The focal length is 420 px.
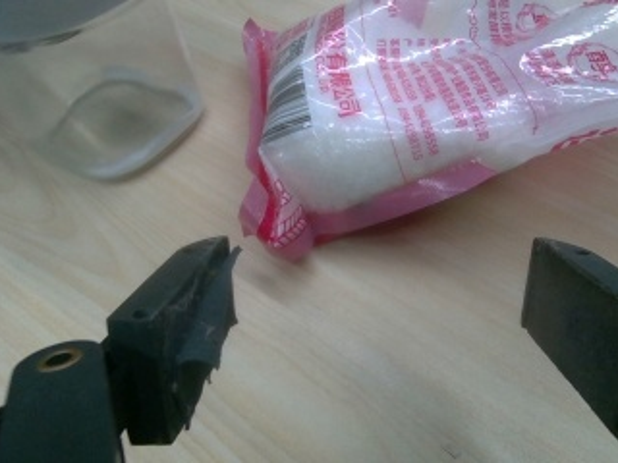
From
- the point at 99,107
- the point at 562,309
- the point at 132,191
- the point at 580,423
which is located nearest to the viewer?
the point at 562,309

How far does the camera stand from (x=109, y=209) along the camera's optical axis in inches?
7.28

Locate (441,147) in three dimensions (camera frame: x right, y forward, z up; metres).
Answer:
(0.042, 0.131, 0.027)

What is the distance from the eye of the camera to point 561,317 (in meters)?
0.08

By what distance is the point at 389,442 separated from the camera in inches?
4.83

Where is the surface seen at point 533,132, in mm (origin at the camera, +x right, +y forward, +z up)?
(71, 126, 31)

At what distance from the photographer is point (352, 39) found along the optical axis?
15.5 centimetres

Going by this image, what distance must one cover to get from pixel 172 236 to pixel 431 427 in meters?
0.12

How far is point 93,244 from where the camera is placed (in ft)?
0.57

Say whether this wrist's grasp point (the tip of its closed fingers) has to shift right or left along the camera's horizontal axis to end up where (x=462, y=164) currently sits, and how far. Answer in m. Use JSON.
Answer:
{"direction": "right", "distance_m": 0.033}

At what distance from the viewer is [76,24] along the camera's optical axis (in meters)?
0.15

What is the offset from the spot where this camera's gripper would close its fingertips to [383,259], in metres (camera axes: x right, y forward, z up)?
(0.012, 0.049, -0.004)

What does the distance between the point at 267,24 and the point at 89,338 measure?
21.5cm

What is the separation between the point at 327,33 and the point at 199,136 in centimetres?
8.4

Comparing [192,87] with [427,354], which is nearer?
[427,354]

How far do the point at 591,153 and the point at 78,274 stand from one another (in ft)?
0.75

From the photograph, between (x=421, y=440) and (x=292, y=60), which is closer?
(x=421, y=440)

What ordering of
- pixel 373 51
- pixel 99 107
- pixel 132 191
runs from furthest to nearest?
1. pixel 99 107
2. pixel 132 191
3. pixel 373 51

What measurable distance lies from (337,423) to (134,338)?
83 millimetres

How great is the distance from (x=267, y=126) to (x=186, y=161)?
0.07m

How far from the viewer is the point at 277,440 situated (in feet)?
0.41

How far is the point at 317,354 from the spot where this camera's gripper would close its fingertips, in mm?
47

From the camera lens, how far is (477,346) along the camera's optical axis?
5.42 inches

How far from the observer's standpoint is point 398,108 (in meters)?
0.14

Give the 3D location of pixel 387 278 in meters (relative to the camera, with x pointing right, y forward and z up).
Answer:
(0.029, 0.155, -0.018)

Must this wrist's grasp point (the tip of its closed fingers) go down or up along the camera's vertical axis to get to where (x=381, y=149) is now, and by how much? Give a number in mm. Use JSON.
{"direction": "up", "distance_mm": 33}

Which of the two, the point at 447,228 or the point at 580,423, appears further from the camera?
the point at 447,228
